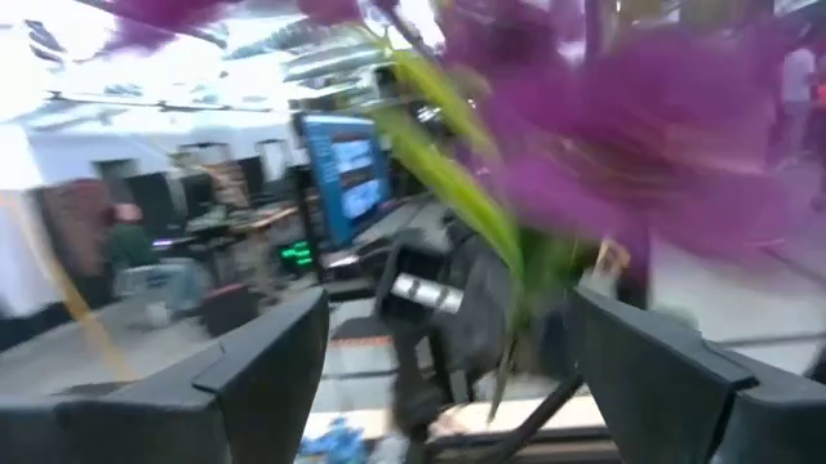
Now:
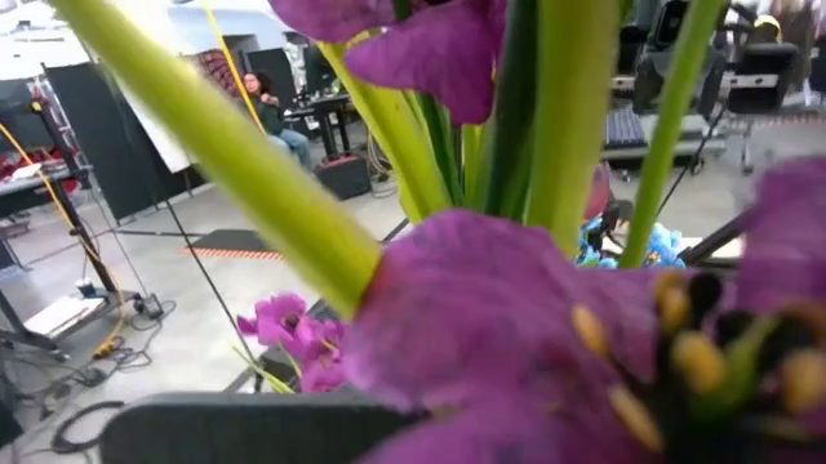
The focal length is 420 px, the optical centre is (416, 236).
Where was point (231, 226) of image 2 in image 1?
[91, 379]
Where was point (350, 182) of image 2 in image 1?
[236, 309]
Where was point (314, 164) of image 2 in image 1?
[196, 292]
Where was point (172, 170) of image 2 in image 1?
[14, 313]
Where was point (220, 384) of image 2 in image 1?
out of view
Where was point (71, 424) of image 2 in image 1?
out of view
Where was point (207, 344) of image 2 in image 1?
out of view
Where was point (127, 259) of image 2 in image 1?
out of view
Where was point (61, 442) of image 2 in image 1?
out of view
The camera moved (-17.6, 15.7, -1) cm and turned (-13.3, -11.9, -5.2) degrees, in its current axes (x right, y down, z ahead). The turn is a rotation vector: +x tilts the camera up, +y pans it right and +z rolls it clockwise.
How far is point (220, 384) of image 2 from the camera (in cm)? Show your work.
Match in image 1: out of view, so can't triangulate
Depth ≈ 198.4 cm
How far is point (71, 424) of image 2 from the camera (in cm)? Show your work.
Match in image 1: out of view, so can't triangulate
Depth ≈ 187.3 cm
